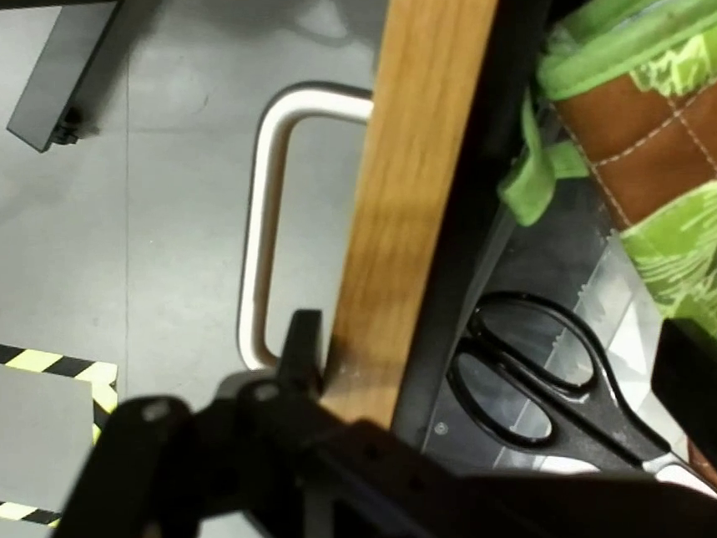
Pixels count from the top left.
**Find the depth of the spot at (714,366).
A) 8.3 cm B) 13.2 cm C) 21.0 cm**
B)

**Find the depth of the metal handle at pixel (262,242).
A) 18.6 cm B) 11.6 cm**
A)

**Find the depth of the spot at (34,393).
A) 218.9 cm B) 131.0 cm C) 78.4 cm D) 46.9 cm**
B)

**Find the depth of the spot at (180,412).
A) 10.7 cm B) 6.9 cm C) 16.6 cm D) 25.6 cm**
A)

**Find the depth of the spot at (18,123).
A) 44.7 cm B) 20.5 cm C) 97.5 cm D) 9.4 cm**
C)

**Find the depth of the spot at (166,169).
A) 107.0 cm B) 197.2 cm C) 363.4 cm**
A)

